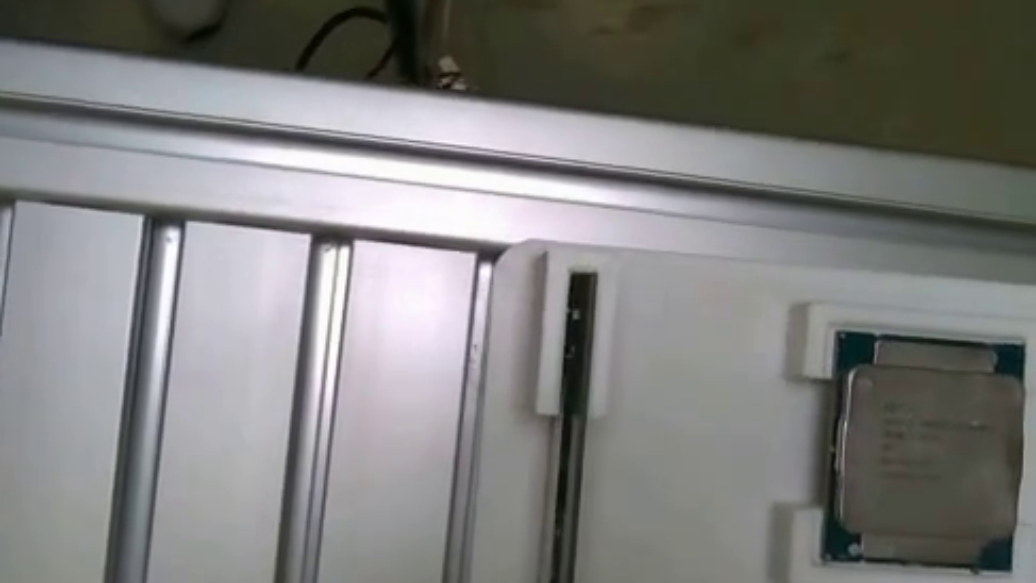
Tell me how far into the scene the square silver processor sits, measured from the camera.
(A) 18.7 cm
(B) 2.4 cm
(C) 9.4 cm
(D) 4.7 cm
A
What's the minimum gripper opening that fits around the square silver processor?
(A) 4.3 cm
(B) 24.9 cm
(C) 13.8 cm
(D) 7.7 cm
A
